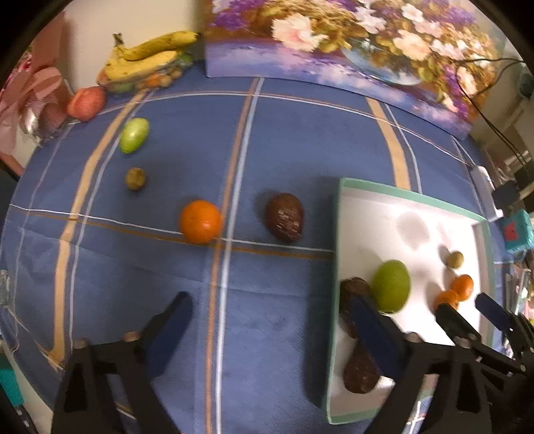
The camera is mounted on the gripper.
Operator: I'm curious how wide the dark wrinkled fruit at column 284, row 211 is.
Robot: 3.3 centimetres
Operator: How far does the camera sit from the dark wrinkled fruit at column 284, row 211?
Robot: 17.0 centimetres
